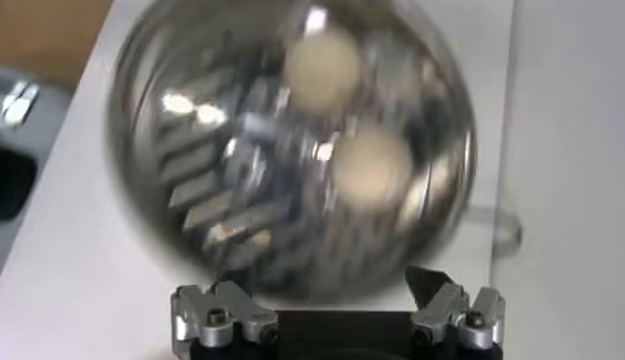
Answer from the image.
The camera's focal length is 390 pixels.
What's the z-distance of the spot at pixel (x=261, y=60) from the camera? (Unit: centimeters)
38.4 cm
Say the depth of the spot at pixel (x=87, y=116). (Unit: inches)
19.1 in
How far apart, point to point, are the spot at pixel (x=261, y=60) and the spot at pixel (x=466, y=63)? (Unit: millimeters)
379 mm
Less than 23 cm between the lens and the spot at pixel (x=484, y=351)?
Yes
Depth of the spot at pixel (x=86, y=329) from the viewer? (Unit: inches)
17.0 in
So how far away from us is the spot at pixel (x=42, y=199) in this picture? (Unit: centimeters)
45.2 cm
